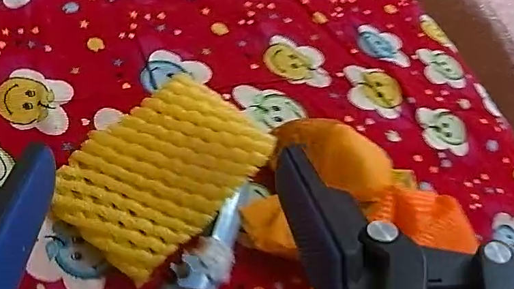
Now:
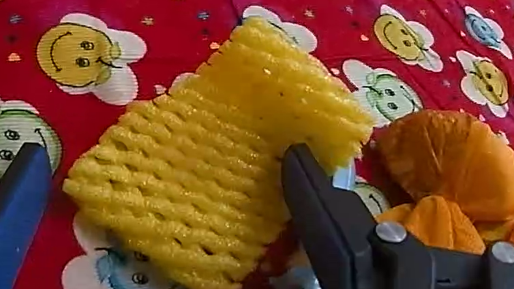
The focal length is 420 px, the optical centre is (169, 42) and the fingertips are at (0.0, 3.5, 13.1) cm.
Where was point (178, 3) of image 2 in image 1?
[98, 54]
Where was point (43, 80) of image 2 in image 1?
[0, 121]
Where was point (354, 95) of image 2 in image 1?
[243, 114]
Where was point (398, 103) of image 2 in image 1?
[283, 116]
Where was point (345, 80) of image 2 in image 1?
[235, 102]
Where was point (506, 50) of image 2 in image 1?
[402, 59]
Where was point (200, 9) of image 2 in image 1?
[115, 57]
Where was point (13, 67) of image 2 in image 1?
out of view
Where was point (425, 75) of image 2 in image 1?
[312, 91]
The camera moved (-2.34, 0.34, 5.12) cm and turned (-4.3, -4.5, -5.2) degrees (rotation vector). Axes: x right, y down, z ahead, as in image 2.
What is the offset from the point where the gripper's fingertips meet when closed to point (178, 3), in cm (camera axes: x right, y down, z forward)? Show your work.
In image 1: (98, 54)
Lens distortion: small
Without the rotation = (98, 54) rotated by (4.3, 4.5, 5.2) degrees = (132, 18)
Disparity in x = 132 - 178 = -46 px
Pixels from centre = 132 - 169 = -37 px
Depth = (focal length * move right - pixels from centre * move ahead) / disparity = (420 * (-2.34) - (-37) * 5.12) / (-46) = (-982.8 - (-189.44)) / (-46) = -793.36 / (-46) = 17.2 cm
Right of the camera = (x - centre x) * depth / focal length = (178 - 169) * 17.2 / 420 = 0.4 cm
Down from the camera = (y - centre y) * depth / focal length = (3 - 42) * 17.2 / 420 = -1.6 cm
Offset = (right, down, depth) - fingertips = (0.4, -1.6, 17.2) - (0.0, 3.5, 13.1) = (0.4, -5.1, 4.1) cm
Between the fingers? no
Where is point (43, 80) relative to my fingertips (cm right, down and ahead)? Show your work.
In image 1: (0, 121)
Lens distortion: too large to triangulate
Depth ≈ 13.7 cm
Right of the camera ≈ -4.3 cm
Down from the camera ≈ 1.3 cm
Offset = (right, down, depth) - fingertips = (-4.3, 1.3, 13.7) - (0.0, 3.5, 13.1) = (-4.3, -2.2, 0.6) cm
Between the fingers? no
